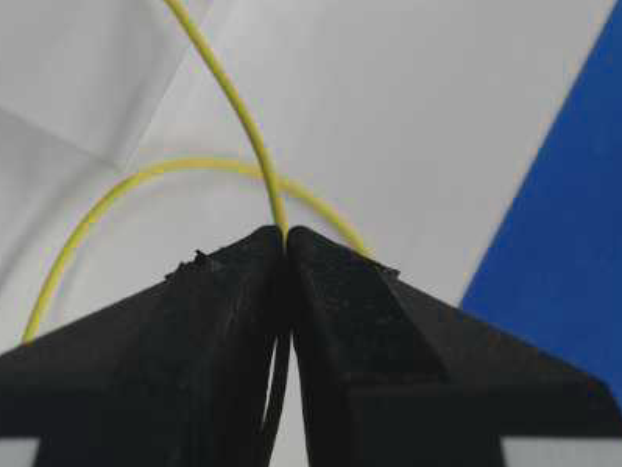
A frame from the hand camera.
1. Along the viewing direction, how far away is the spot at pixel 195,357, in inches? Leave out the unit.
3.3
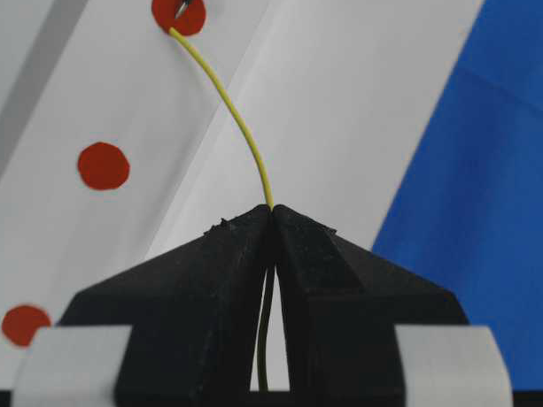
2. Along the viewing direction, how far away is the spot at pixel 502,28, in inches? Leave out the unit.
9.6
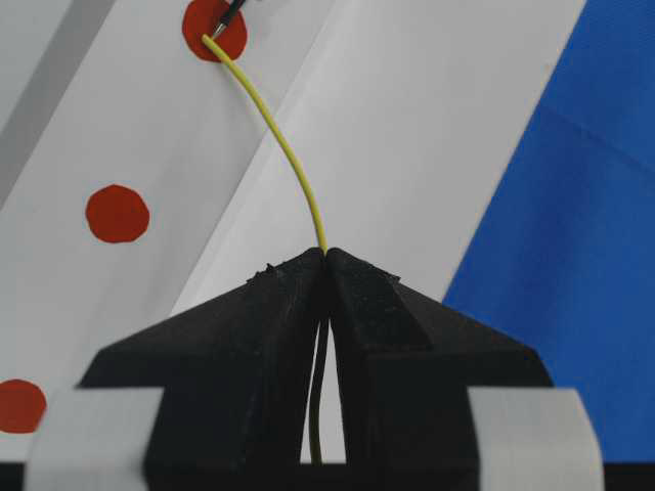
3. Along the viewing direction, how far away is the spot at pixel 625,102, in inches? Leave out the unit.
9.6
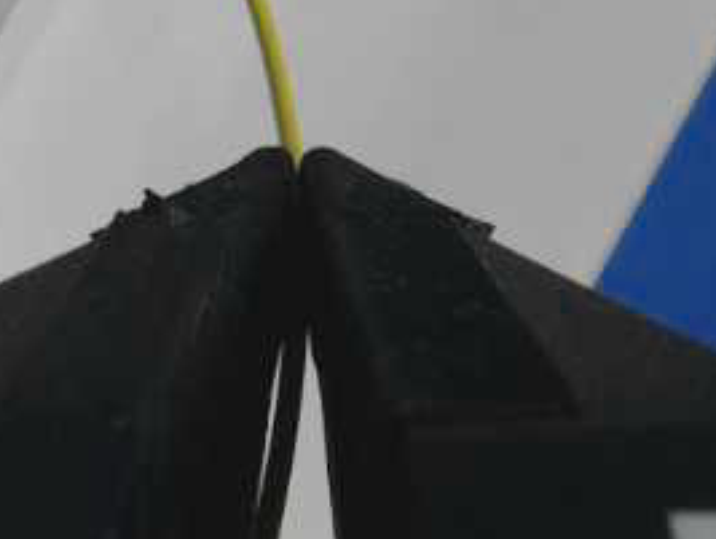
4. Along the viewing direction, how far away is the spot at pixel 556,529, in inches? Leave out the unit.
2.8
